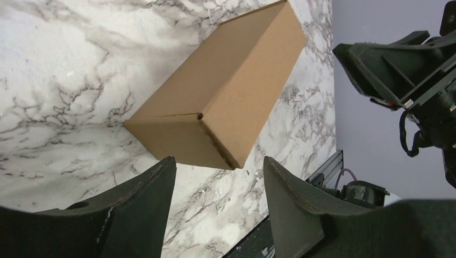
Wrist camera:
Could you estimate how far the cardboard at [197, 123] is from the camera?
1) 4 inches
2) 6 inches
2
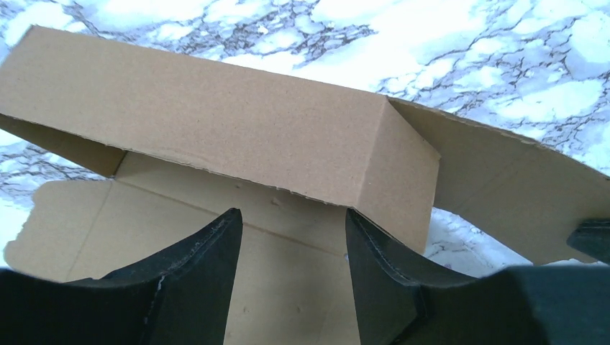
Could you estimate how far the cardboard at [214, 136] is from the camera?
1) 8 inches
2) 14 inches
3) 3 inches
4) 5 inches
4
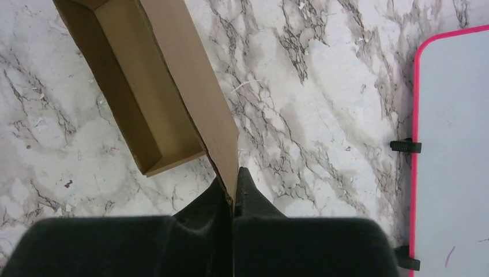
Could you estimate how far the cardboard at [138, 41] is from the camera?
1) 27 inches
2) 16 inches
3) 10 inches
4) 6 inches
3
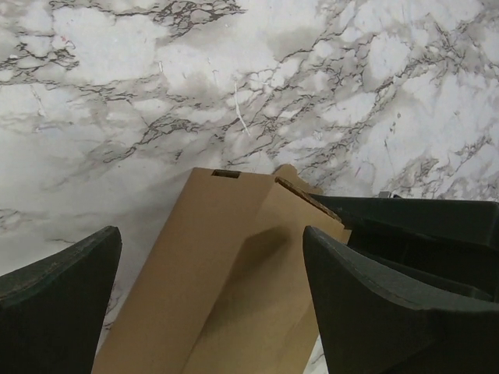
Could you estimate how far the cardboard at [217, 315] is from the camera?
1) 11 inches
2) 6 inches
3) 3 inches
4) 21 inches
2
